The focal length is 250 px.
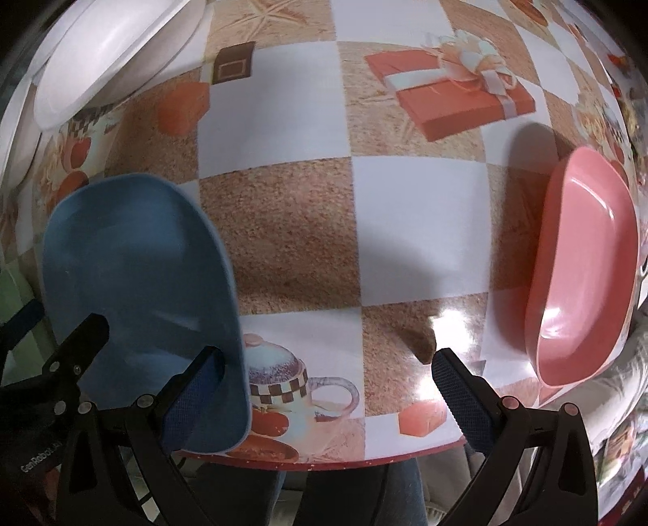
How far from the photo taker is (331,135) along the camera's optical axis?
108 mm

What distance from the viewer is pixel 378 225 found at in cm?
11.6

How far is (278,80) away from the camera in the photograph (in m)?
0.100

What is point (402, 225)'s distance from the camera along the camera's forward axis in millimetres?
116

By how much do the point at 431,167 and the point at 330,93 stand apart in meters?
0.064

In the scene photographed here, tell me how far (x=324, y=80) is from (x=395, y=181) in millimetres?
67

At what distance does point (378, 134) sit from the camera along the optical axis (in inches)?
4.22

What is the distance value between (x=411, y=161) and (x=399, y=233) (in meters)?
0.037

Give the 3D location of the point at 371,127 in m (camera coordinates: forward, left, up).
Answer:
(0.106, -0.022, 0.072)

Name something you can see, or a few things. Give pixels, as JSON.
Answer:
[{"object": "table", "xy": [283, 226]}]

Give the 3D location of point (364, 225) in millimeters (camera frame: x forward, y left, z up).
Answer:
(116, -18, 23)

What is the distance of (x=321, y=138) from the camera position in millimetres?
108

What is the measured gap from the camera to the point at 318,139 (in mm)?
108

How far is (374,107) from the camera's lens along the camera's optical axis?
0.104 meters
